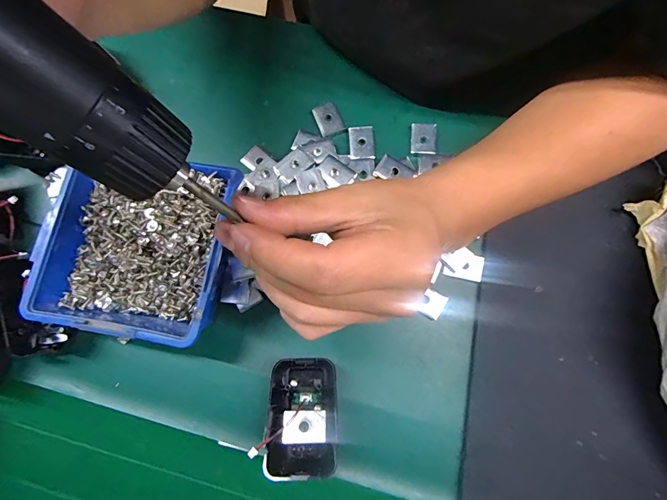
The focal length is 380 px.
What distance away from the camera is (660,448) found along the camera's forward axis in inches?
9.94

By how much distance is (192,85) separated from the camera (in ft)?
1.063

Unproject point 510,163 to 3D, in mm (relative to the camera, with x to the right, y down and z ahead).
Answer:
(105, -51, 224)

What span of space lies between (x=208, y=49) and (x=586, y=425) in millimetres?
417

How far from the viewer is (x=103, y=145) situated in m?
0.111

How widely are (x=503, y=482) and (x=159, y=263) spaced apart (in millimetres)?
273

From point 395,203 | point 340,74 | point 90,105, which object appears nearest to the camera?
point 90,105

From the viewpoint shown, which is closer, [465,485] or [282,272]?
[282,272]

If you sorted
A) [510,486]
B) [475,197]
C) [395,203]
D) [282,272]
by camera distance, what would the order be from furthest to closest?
1. [510,486]
2. [475,197]
3. [395,203]
4. [282,272]

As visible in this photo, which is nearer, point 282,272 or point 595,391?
point 282,272

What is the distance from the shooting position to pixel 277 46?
1.093ft

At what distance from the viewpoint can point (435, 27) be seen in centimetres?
24.4

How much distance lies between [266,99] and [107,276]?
7.39 inches

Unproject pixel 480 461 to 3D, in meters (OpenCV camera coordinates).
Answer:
(0.098, 0.141, 0.251)

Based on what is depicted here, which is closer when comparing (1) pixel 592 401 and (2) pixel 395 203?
(2) pixel 395 203

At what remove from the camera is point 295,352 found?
0.274 meters

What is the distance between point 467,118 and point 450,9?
3.98 inches

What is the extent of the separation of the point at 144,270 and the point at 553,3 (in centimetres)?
29.1

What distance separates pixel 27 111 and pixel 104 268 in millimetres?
184

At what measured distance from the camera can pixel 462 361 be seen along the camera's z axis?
0.269 m

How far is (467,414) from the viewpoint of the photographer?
0.261 meters

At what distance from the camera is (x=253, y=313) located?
11.15 inches

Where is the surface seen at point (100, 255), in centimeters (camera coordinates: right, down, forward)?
(-16.0, 0.4, 25.8)
